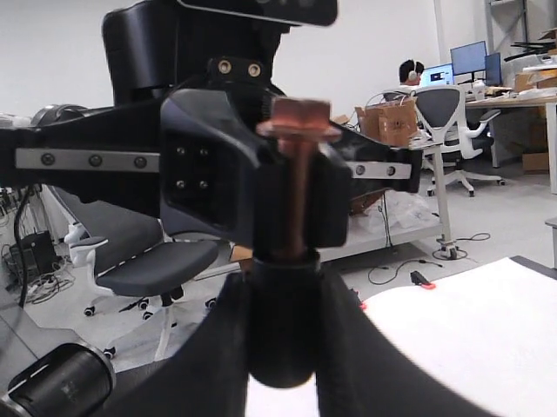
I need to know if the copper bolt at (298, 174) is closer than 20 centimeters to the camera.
yes
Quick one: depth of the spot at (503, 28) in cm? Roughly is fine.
Along the camera's viewing axis, the spot at (503, 28) is 513 centimeters out.
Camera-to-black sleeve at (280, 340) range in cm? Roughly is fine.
The black sleeve at (280, 340) has a depth from the camera of 10 centimeters.
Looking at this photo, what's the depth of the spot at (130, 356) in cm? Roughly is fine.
The distance from the camera to the spot at (130, 356) is 218 centimeters.
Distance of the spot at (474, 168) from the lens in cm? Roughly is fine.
The scene depth at the spot at (474, 168) is 468 centimeters.
